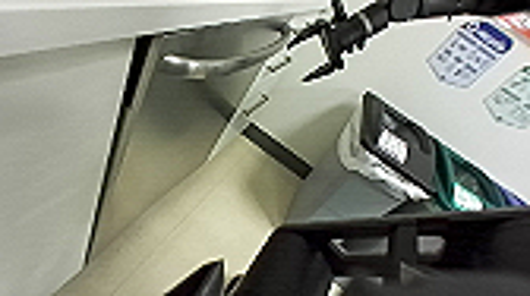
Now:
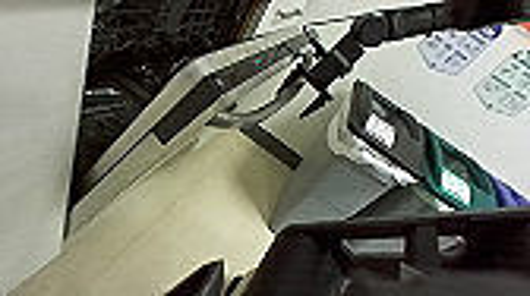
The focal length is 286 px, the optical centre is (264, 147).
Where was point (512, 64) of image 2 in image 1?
[522, 77]
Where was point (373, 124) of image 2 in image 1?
[386, 140]
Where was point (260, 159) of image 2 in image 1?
[270, 168]
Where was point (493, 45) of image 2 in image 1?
[504, 58]
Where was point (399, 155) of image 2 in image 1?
[411, 171]
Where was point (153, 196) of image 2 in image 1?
[167, 208]
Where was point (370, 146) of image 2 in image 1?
[383, 162]
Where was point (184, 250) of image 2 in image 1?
[199, 262]
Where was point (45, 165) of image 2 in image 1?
[78, 192]
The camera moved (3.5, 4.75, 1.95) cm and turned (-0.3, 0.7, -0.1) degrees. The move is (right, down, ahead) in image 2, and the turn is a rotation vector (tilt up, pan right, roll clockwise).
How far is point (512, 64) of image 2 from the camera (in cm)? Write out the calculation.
Same point in image 1: (522, 77)
Lens distortion: small
Without the rotation = (522, 77) rotated by (0.3, -0.7, 0.1) degrees = (516, 77)
Shift in y = 77 - 64 = 13 px
Pixels from centre = 77 - 147 = -70 px
Depth = (focal length * move down - pixels from centre * move ahead) / shift = (286 * 4.75 - (-70) * 1.95) / 13 = (1358.5 - (-136.5)) / 13 = 1495 / 13 = 115.0 cm
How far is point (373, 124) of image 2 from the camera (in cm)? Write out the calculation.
Same point in image 1: (386, 140)
Lens distortion: small
Without the rotation = (386, 140) rotated by (0.3, -0.7, 0.1) degrees = (382, 139)
Shift in y = 139 - 124 = 15 px
Pixels from centre = 139 - 147 = -8 px
Depth = (focal length * move down - pixels from centre * move ahead) / shift = (286 * 4.75 - (-8) * 1.95) / 15 = (1358.5 - (-15.6)) / 15 = 1374.1 / 15 = 91.6 cm
